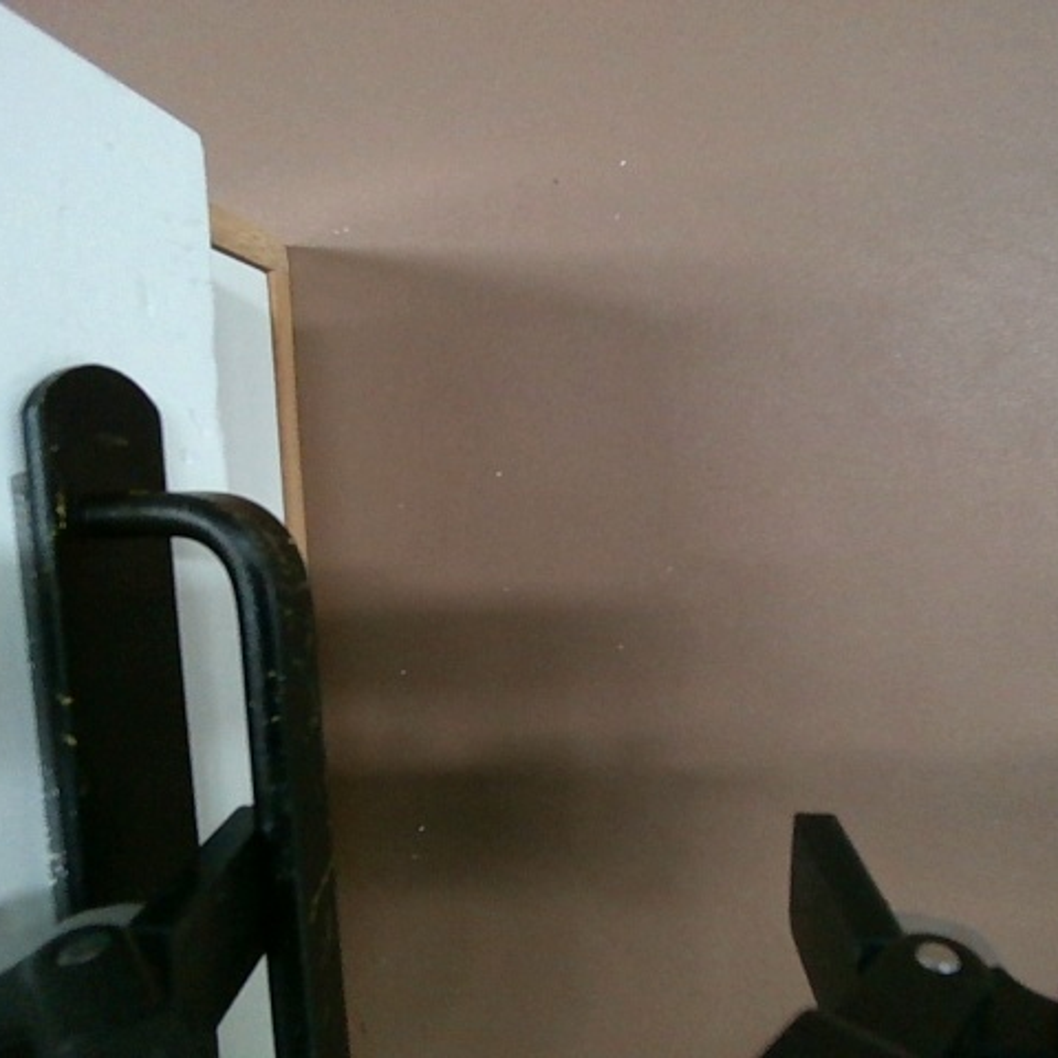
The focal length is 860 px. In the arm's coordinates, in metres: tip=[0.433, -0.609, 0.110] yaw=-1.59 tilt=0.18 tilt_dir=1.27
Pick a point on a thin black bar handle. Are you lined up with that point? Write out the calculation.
Thin black bar handle: pixel (243, 534)
Spot straight below the gripper: (625, 712)
Gap right in the picture: about -0.041 m
Gap up in the picture: about 0.064 m
Picture right, in the arm's axes = (cos(yaw), sin(yaw)) = (cos(-1.59), sin(-1.59)) = (-0.019, -1.000)
Picture up, in the arm's axes = (-sin(yaw), cos(yaw)) = (1.000, -0.019)
Move = gap right * picture right + gap up * picture up = -0.041 * (-0.019, -1.000) + 0.064 * (1.000, -0.019) = (0.065, 0.040) m
Goal = tip + move = (0.433, -0.609) + (0.065, 0.040) = (0.498, -0.569) m
Length of the move = sqrt(0.065^2 + 0.040^2) = 0.076 m
Lined up (within 0.02 m)? 0.076 >= 0.02, so no
